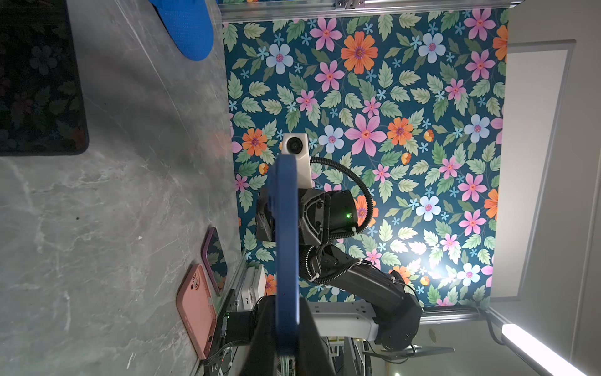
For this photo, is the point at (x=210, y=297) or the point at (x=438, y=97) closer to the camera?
point at (x=210, y=297)
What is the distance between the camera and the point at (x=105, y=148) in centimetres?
20
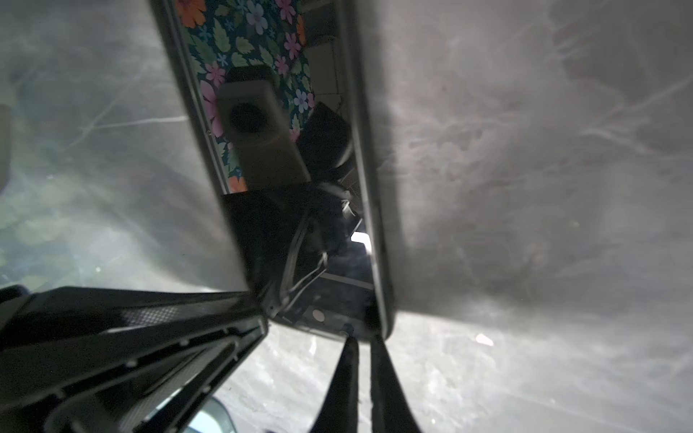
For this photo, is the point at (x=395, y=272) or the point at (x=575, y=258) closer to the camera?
point at (x=575, y=258)
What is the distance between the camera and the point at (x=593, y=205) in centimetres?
7
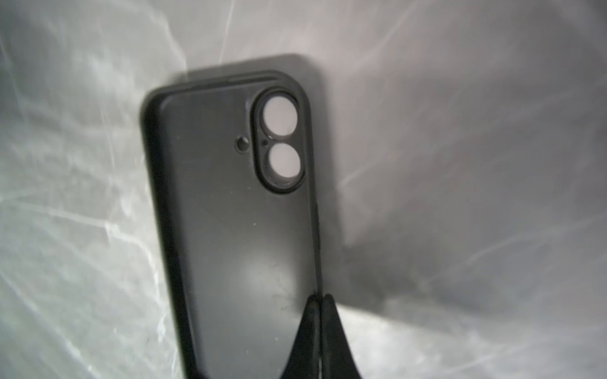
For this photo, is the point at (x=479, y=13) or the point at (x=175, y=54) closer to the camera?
point at (x=479, y=13)
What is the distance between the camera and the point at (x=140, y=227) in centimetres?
12
